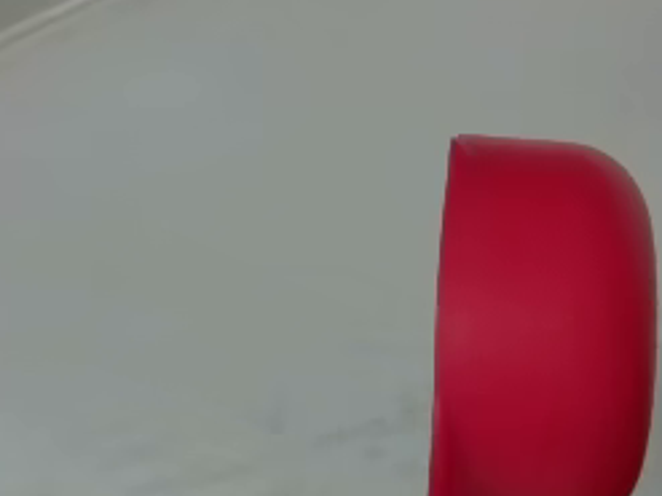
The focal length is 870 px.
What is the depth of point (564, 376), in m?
0.09
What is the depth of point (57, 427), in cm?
43.1
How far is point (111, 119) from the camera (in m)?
0.35
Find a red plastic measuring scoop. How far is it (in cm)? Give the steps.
Position in the image: (545, 323)
Edge pixels: (435, 379), (652, 390)
Span in the image = sqrt((652 - 435)^2 + (390 - 379)^2) = 217 px
Physical span: about 2.4 cm
Distance from the camera = focal length * physical span / span in the image = 870 * 2.4 / 217 = 9.6 cm
